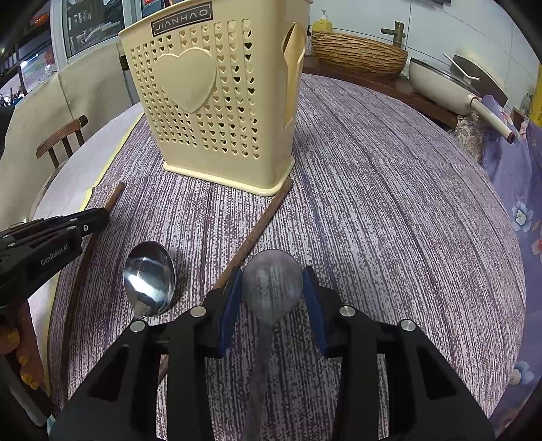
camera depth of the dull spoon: 11 centimeters
